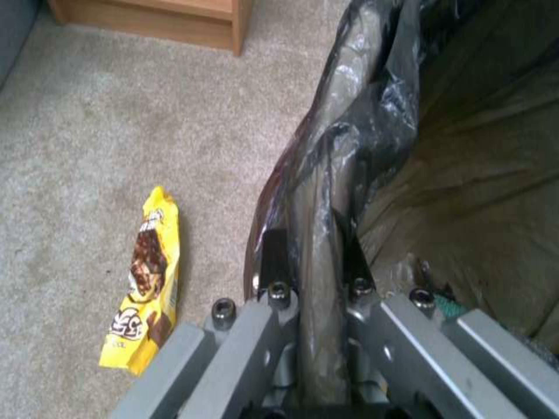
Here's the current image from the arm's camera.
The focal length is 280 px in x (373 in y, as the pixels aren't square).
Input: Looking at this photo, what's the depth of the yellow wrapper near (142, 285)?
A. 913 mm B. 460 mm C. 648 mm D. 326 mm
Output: D.
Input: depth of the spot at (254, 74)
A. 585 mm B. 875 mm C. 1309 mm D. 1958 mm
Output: A.
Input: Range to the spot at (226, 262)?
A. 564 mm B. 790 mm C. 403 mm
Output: C.
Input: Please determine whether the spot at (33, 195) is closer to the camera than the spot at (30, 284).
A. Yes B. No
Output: B.
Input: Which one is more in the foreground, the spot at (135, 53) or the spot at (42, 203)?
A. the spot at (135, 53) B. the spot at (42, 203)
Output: B.
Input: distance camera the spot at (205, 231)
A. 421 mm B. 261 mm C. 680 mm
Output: A.
